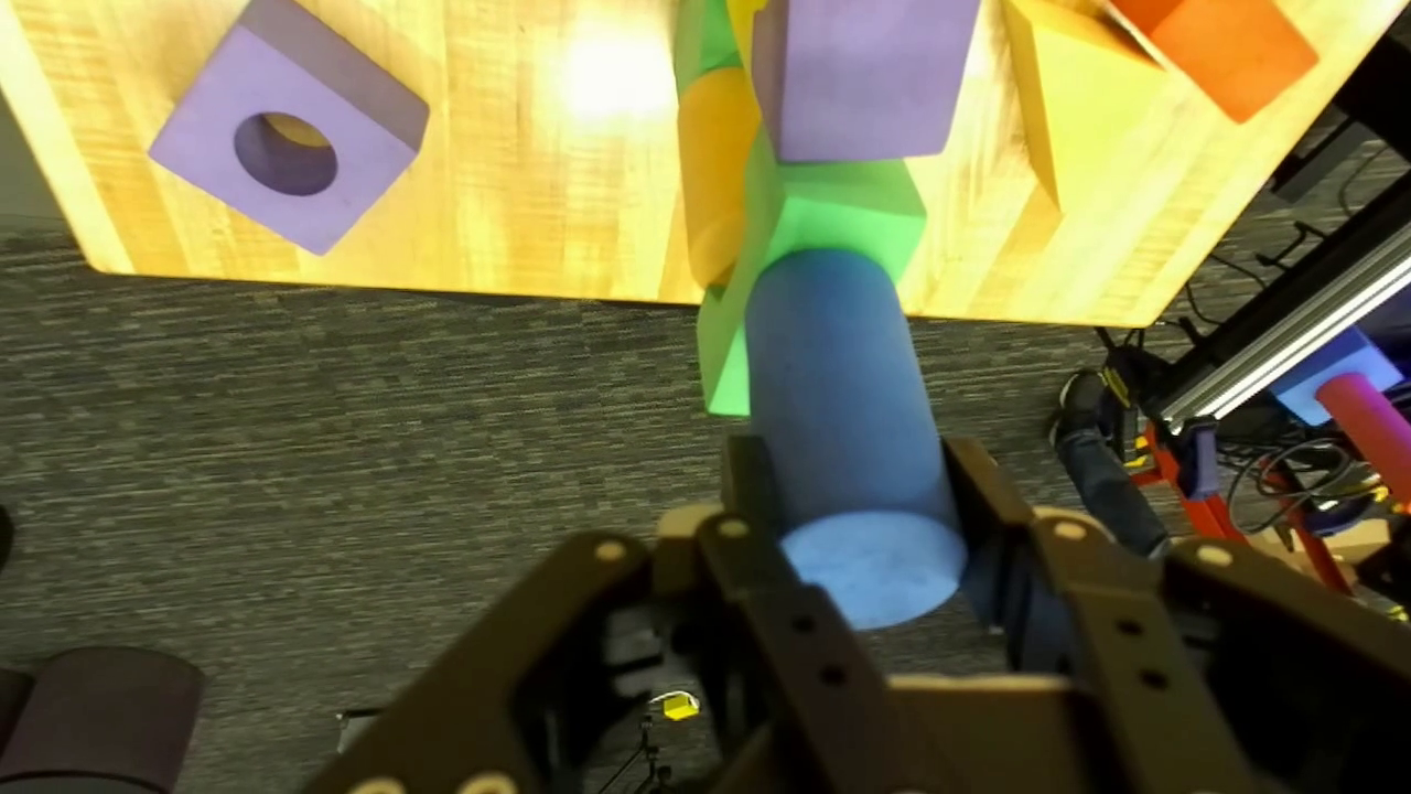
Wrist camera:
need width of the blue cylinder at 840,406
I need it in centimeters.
Looks like 3.4cm.
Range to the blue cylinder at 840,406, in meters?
0.158m from the camera.
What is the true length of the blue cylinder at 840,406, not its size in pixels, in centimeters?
My estimate is 8.6cm.
